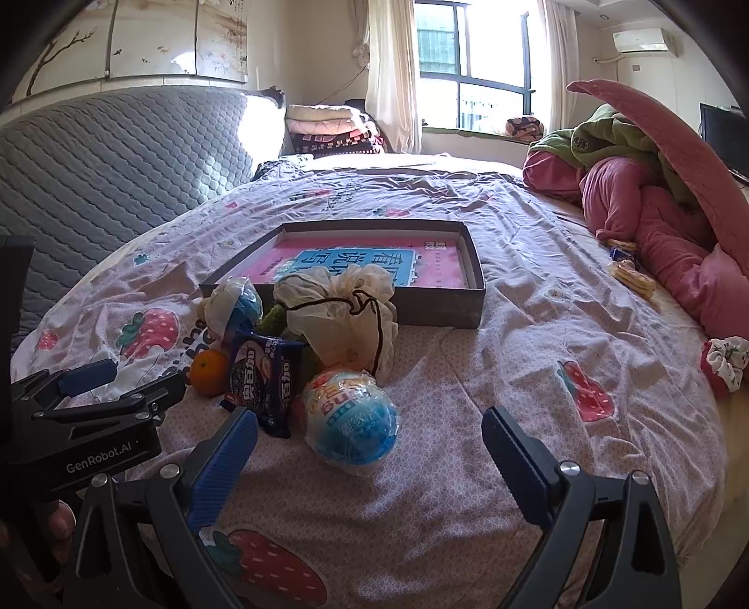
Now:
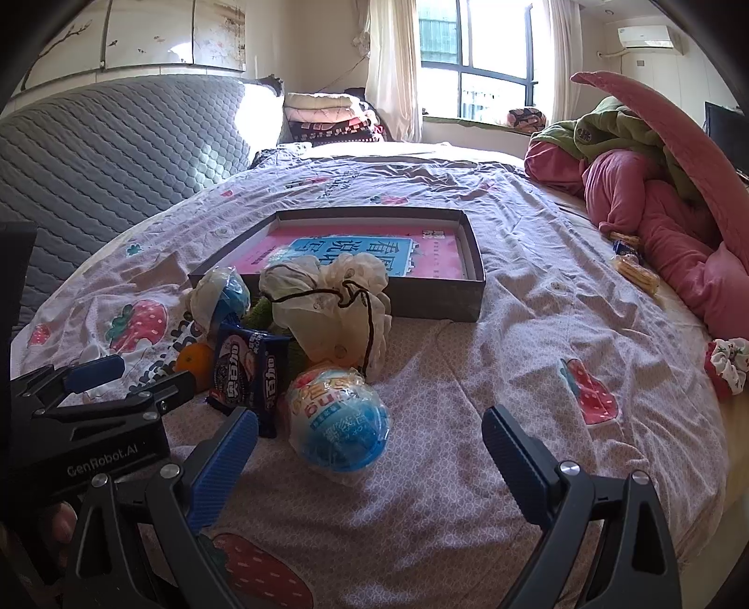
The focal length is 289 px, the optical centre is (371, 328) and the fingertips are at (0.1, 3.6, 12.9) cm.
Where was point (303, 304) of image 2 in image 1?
[316, 312]
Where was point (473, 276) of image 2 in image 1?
[473, 285]
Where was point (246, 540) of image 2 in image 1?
[261, 535]
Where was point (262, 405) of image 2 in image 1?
[277, 407]
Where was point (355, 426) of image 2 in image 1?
[368, 422]
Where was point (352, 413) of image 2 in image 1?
[365, 410]
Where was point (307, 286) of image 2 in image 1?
[319, 295]
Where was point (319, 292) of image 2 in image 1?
[331, 301]
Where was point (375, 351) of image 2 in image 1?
[384, 355]
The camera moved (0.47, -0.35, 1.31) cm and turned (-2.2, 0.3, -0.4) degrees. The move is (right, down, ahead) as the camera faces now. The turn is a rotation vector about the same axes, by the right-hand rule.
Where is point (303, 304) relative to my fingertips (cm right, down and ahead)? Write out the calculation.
Match in image 1: (316, 312)
Lens distortion: too large to triangulate
Estimated depth ≈ 16.7 cm
Right of the camera = (x - centre x) × depth / focal length = (303 - 371) × 16.7 / 289 = -3.9 cm
Down from the camera = (y - centre y) × depth / focal length = (304 - 328) × 16.7 / 289 = -1.4 cm
Offset = (right, down, depth) - fingertips = (-3.9, -1.4, 16.7) - (0.1, 3.6, 12.9) = (-4.0, -5.0, 3.8) cm
Between the fingers? no
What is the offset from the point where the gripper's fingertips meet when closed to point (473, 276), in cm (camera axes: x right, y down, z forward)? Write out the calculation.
Match in image 1: (473, 285)
Lens distortion: small
Corrected for the turn = (473, 285) rotated by (2.2, -0.3, 0.4) degrees = (472, 274)
Disparity in y = 274 - 276 = -2 px, too small to triangulate
Estimated depth ≈ 26.1 cm
Right of the camera ≈ 9.7 cm
Down from the camera ≈ -5.0 cm
Offset = (right, down, depth) - fingertips = (9.7, -5.0, 26.1) - (0.1, 3.6, 12.9) = (9.6, -8.6, 13.2) cm
Between the fingers? no
